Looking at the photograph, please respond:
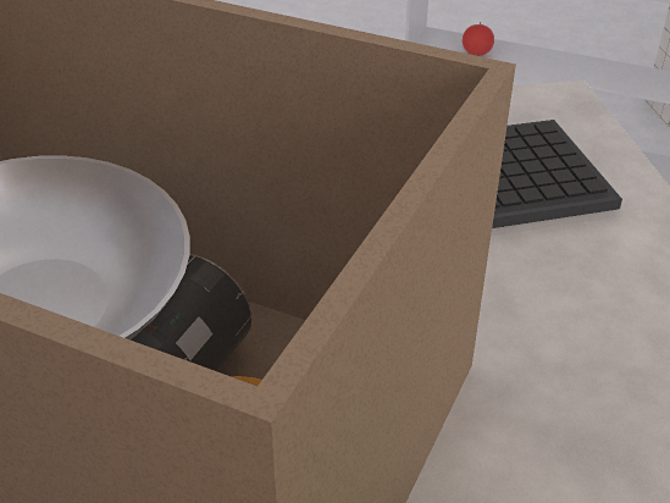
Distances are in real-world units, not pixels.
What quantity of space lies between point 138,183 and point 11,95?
147mm

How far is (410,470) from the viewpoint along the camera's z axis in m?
0.488

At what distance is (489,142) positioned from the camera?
1.448 feet

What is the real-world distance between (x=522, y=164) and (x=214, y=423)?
1.720 feet

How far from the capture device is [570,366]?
585 mm

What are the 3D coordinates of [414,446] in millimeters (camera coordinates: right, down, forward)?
(43, 106, 478)

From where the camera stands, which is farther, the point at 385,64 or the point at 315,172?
the point at 315,172

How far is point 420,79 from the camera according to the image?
0.465m

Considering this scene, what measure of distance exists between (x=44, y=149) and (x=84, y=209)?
10.9cm

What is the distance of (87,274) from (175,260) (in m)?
0.066

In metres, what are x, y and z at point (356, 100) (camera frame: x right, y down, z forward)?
(0.012, -0.084, 0.490)

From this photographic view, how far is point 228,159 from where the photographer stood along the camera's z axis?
0.558 metres

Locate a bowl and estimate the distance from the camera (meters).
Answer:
[75, 239], 0.545 meters

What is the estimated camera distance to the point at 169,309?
1.693 feet

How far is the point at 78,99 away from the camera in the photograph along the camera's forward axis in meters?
0.587

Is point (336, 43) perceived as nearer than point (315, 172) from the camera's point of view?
Yes

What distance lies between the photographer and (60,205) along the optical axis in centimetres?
54.8
